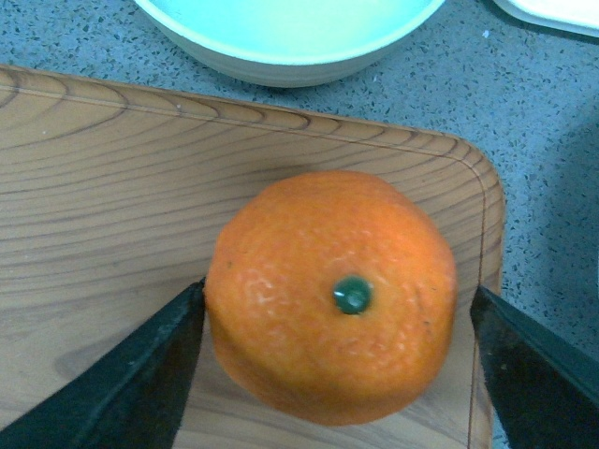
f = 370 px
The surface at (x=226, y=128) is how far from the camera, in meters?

0.160

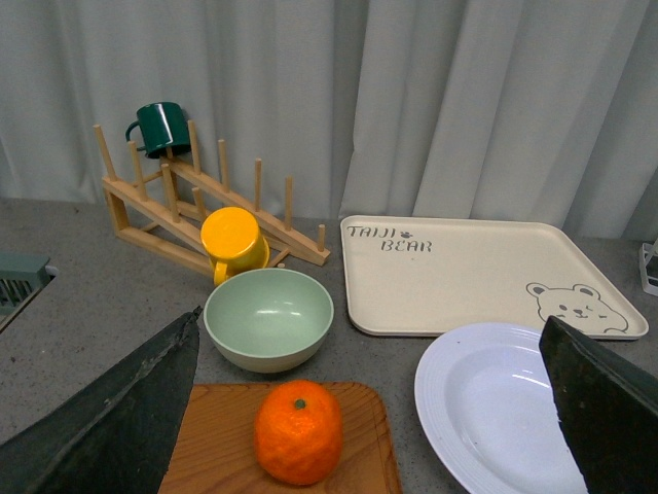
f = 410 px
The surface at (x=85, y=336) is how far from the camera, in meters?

0.469

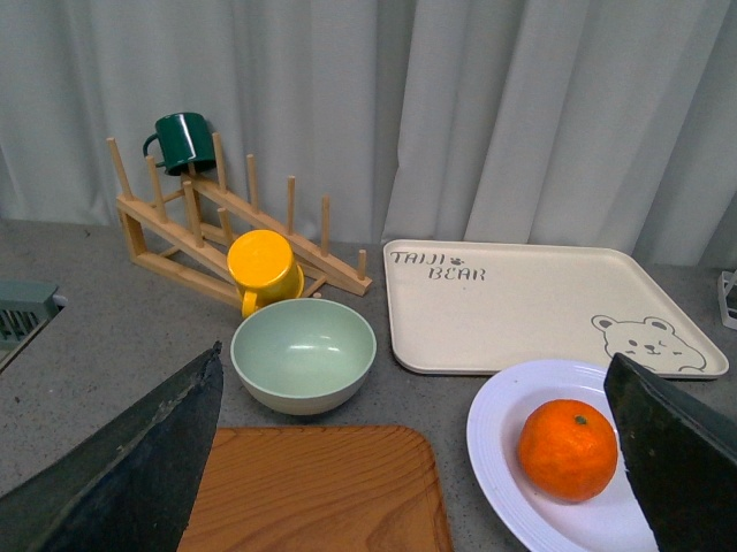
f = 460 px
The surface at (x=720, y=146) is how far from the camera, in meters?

0.645

